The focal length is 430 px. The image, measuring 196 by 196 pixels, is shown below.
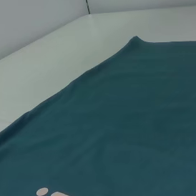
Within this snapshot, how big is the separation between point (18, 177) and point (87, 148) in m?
0.094

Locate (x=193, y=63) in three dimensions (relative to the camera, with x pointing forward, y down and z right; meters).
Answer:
(0.738, -0.058, 0.159)

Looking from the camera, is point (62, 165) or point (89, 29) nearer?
point (62, 165)

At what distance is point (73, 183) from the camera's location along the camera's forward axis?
48.5 cm

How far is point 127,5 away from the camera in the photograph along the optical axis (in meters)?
1.177

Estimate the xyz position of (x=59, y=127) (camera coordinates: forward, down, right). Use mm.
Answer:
(628, 42, -55)

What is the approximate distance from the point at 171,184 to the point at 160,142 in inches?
3.44

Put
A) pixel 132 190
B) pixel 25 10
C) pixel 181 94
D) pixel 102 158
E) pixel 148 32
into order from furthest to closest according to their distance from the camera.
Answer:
pixel 25 10, pixel 148 32, pixel 181 94, pixel 102 158, pixel 132 190

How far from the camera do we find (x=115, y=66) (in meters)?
0.813

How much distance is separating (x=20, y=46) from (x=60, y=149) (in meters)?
0.609

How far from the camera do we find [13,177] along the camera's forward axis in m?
0.526

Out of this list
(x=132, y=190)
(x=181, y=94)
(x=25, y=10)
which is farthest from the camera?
(x=25, y=10)

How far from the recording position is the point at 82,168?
51.0 centimetres

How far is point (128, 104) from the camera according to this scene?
644 mm

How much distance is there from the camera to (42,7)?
1156 mm

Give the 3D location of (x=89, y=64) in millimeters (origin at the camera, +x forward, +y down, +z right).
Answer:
(862, -66, -16)

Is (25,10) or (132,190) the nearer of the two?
(132,190)

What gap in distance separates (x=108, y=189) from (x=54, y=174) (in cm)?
7.9

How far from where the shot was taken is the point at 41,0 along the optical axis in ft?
3.773

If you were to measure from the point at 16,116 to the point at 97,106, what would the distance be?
14.0cm

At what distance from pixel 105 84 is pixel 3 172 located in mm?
266

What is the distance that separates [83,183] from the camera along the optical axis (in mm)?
481
